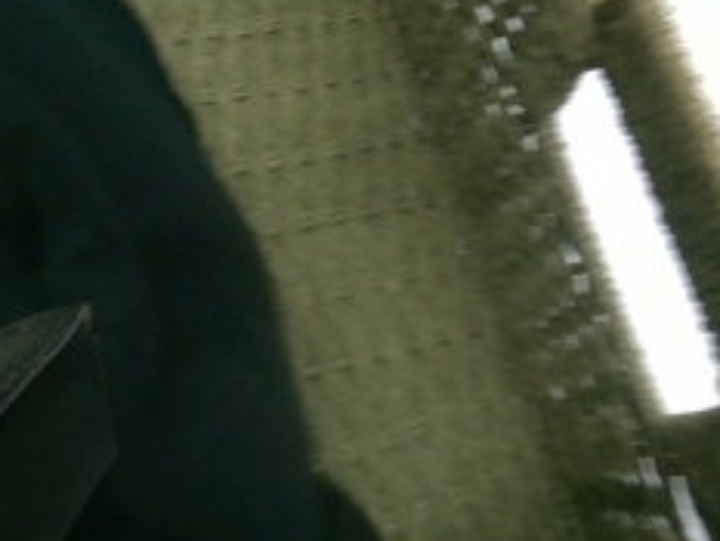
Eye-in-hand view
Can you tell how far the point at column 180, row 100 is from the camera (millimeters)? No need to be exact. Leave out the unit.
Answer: 220
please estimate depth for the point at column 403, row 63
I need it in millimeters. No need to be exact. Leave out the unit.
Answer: 246
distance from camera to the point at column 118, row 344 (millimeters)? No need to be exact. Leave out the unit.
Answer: 166
